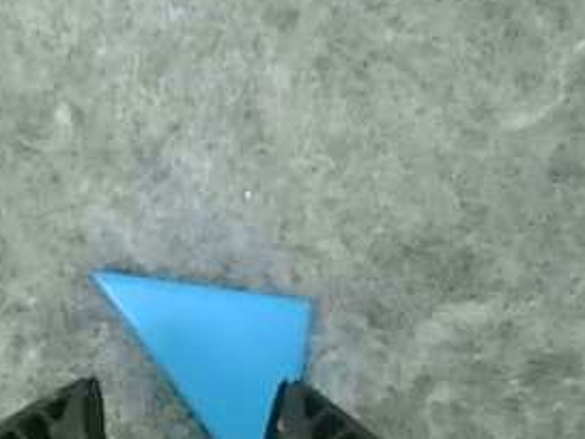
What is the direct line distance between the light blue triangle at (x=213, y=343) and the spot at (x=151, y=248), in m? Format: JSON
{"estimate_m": 0.020}

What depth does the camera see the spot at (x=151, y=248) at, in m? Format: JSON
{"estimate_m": 0.156}

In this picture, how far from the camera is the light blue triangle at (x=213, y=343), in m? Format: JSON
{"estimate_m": 0.149}

